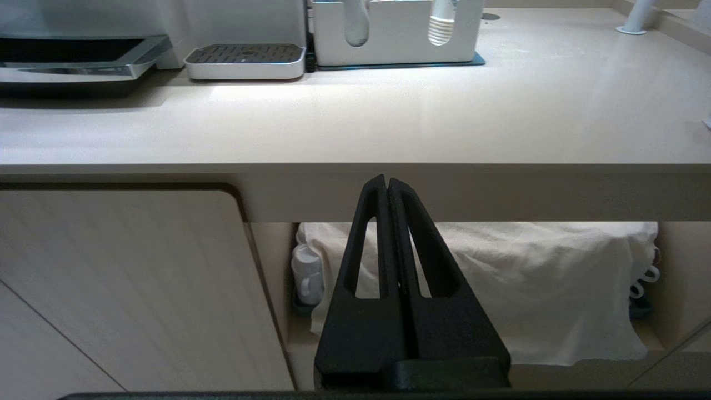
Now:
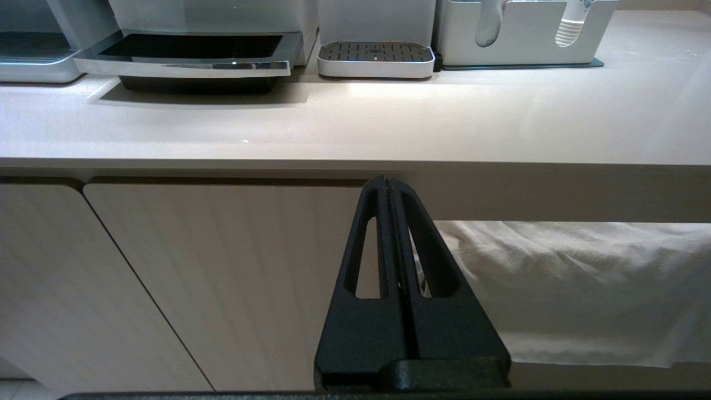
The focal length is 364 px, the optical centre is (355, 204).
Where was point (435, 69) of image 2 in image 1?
[308, 69]
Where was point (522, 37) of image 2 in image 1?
[395, 36]
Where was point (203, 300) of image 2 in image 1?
[80, 305]
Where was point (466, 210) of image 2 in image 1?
[305, 211]
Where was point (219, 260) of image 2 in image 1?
[79, 264]
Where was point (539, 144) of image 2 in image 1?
[369, 144]
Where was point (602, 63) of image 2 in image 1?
[484, 61]
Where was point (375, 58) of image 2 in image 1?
[243, 60]
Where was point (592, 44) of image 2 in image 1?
[468, 42]
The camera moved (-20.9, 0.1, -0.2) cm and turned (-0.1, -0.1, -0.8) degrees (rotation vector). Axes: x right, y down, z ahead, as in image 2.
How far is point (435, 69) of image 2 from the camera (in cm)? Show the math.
Same point in image 1: (308, 69)
Lens distortion: small
Corrected for the turn = (308, 69) rotated by (0.1, 0.1, 0.8) degrees = (311, 68)
Disparity in x = 311 - 435 = -124 px
Pixels from centre = 311 - 355 = -44 px
Depth = (focal length * move right - pixels from centre * move ahead) / disparity = (364 * (-20.9) - (-44) * (-0.2)) / (-124) = (-7607.6 - 8.8) / (-124) = -7616.4 / (-124) = 61.4 cm
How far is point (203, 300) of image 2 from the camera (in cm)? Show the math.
Same point in image 1: (80, 305)
Lens distortion: small
Corrected for the turn = (80, 305) rotated by (0.1, 0.1, 0.8) degrees = (80, 300)
Disparity in x = 80 - 203 = -123 px
Pixels from centre = 80 - 355 = -275 px
Depth = (focal length * move right - pixels from centre * move ahead) / disparity = (364 * (-20.9) - (-275) * (-0.2)) / (-123) = (-7607.6 - 55) / (-123) = -7662.6 / (-123) = 62.3 cm
